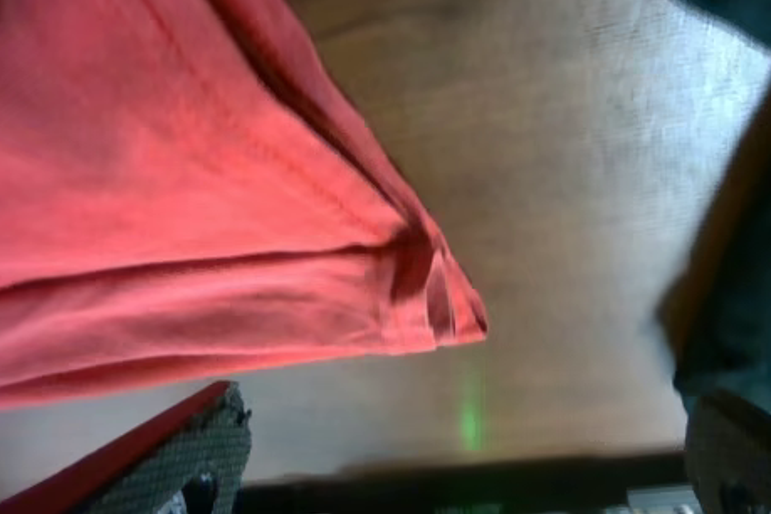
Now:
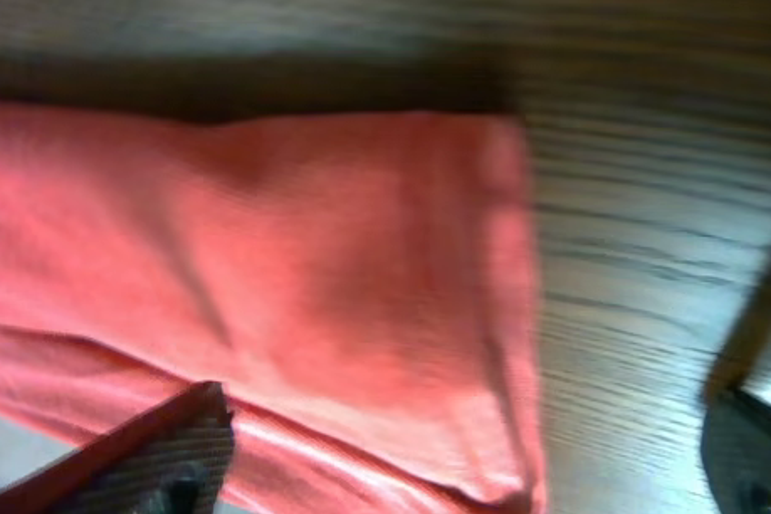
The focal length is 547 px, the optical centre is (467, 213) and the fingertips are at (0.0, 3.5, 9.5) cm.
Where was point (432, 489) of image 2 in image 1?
[337, 255]
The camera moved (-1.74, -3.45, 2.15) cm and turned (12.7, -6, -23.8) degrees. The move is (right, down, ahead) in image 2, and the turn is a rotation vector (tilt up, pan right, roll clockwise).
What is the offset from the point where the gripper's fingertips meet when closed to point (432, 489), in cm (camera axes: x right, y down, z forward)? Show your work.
In image 1: (337, 255)
Lens distortion: small
Corrected for the turn = (337, 255) rotated by (-12.7, 6, 23.8) degrees = (361, 329)
Disparity in y = 329 - 489 = -160 px
Pixels from centre = 329 - 213 = 116 px
Depth = (focal length * move down - pixels from centre * move ahead) / disparity = (547 * (-3.45) - 116 * 2.15) / (-160) = (-1887.15 - 249.4) / (-160) = -2136.55 / (-160) = 13.4 cm
Right of the camera = (x - centre x) * depth / focal length = (432 - 467) * 13.4 / 547 = -0.9 cm
Down from the camera = (y - centre y) * depth / focal length = (489 - 213) * 13.4 / 547 = 6.8 cm
From the fingertips = (right, down, depth) - fingertips = (-0.9, 6.8, 13.4) - (0.0, 3.5, 9.5) = (-0.9, 3.3, 3.9) cm
If I closed now, would that point be between the fingertips? no
